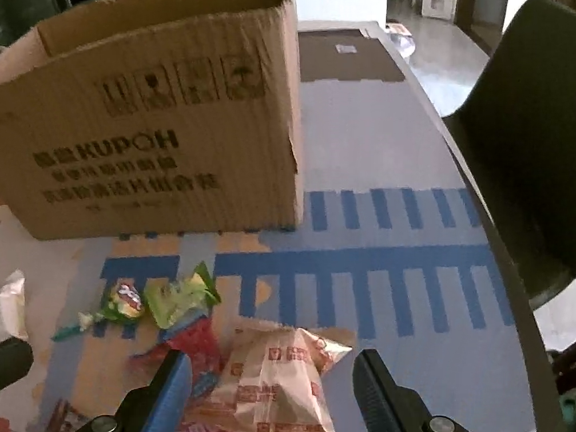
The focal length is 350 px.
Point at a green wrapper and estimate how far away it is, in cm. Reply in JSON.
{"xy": [170, 302], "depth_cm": 20.4}
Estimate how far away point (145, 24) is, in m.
0.232
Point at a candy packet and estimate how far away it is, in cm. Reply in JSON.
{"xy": [268, 395], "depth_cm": 13.8}
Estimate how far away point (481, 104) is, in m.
0.566
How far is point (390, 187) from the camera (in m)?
0.256
